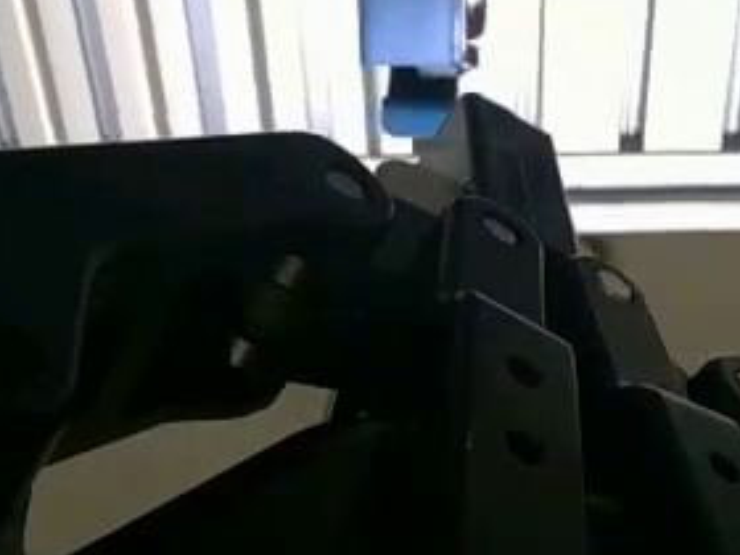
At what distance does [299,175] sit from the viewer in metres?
0.108

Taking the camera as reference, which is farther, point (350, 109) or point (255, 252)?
point (350, 109)

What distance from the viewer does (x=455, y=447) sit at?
0.080 meters

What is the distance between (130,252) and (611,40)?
308 mm

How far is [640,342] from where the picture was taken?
0.116 metres

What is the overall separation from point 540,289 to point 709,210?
0.311 meters

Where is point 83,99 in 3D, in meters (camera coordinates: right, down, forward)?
(-0.107, -0.067, 0.395)

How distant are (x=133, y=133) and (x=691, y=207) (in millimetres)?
218

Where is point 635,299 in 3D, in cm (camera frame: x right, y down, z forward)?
(3.2, 0.3, 12.5)

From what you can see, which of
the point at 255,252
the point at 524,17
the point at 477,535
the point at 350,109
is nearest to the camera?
the point at 477,535

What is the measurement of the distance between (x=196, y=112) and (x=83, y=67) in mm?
44

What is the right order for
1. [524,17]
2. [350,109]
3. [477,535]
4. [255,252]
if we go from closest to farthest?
[477,535] < [255,252] < [524,17] < [350,109]

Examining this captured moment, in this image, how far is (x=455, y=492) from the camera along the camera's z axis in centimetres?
7.6

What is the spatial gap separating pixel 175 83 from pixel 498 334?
31.5 cm

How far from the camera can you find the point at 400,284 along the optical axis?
0.111 metres

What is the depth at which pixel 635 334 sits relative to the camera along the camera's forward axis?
11.6 cm

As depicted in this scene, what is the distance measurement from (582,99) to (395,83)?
18.5 cm

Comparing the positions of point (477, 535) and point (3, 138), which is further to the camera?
point (3, 138)

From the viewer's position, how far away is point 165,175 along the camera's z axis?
0.324ft

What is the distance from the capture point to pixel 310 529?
0.078 metres

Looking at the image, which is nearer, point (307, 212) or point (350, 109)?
point (307, 212)

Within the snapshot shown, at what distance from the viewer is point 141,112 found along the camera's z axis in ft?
1.300

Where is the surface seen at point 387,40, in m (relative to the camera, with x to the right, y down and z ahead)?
(0.004, -0.047, 0.206)
